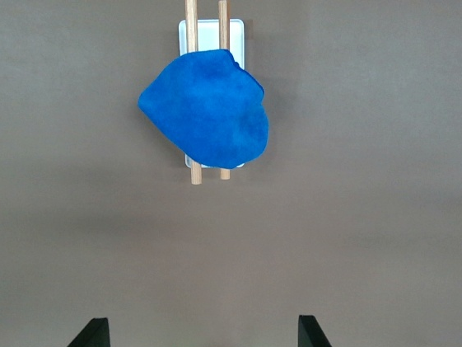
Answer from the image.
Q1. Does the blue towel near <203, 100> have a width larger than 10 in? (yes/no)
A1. no

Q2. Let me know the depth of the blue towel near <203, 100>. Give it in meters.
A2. I'd estimate 0.408 m.

